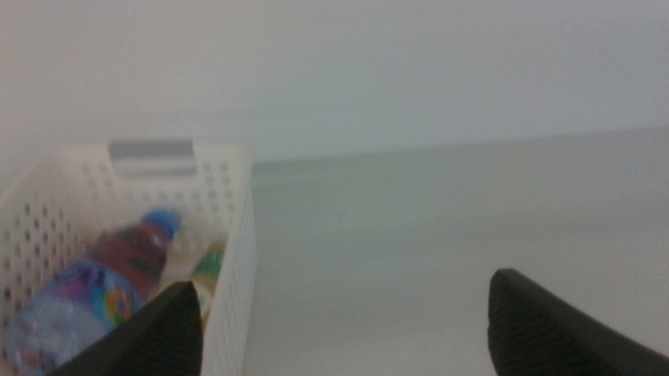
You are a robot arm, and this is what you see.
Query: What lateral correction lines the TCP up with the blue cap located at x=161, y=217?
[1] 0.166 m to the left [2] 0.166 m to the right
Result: 1
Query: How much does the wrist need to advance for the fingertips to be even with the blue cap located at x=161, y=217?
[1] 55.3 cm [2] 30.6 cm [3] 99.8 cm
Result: 2
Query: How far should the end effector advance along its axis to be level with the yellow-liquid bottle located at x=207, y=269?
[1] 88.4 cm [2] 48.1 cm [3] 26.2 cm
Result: 3
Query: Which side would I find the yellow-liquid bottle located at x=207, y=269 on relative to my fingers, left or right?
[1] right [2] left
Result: 2
